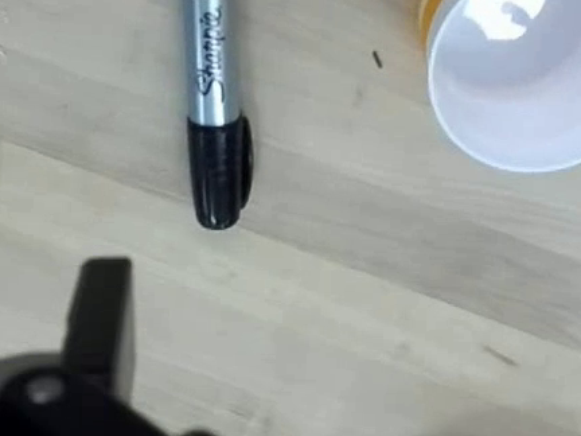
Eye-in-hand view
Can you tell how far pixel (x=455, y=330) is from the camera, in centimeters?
In camera coordinates, pixel (x=455, y=330) has a depth of 46.9 centimeters.

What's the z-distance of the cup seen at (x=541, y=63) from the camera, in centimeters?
The camera is separated from the cup seen at (x=541, y=63) by 39.7 centimeters.

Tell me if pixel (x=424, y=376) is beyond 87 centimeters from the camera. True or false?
false

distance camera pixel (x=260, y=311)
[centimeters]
The distance from the camera to pixel (x=260, y=311) is 46.8 centimeters.

